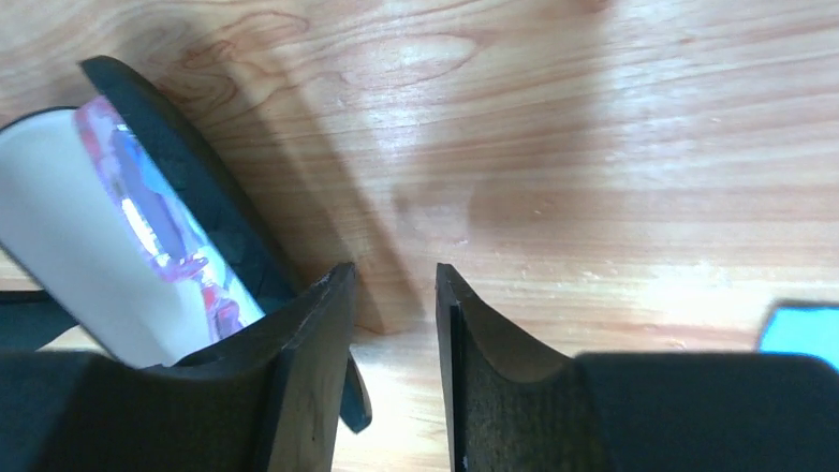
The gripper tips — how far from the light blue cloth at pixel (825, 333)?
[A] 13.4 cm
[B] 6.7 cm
A
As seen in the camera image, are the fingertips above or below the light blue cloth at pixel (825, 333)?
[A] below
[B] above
B
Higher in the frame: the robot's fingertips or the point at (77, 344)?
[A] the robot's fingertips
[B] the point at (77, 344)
A
